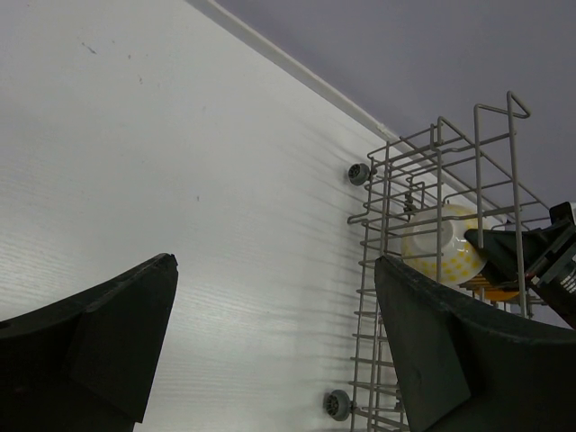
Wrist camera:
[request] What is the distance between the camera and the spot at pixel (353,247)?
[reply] 53.8 centimeters
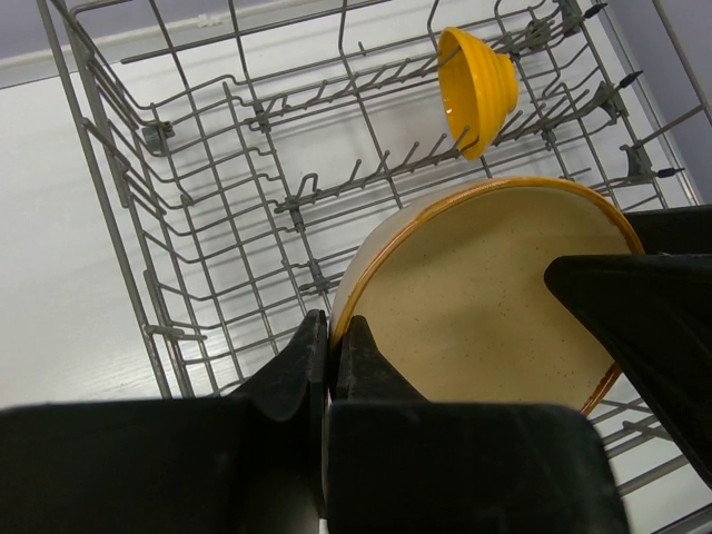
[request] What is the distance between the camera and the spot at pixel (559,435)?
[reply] 3.3 centimeters
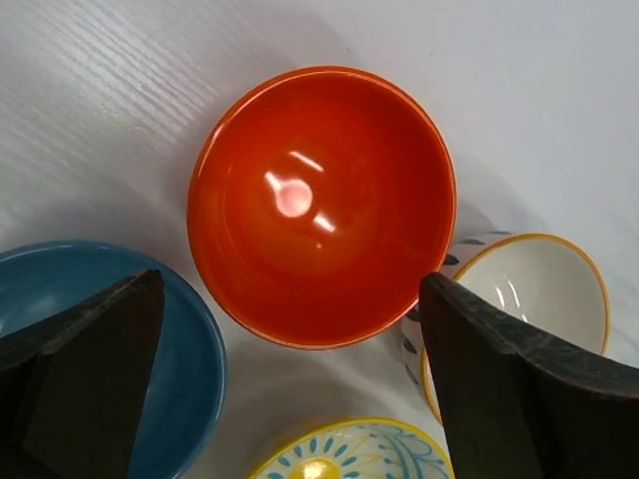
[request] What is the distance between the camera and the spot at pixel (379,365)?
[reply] 28.5 centimeters
